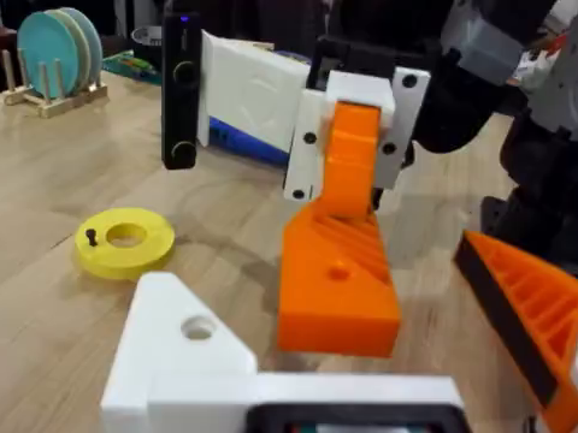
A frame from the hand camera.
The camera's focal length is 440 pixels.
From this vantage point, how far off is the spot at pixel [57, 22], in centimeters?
59 cm
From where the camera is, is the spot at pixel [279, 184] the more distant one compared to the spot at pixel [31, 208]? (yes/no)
Yes
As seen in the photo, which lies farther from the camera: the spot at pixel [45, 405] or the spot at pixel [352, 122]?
The spot at pixel [45, 405]
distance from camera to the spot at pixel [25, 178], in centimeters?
47 cm
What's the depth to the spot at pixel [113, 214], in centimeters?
42 cm
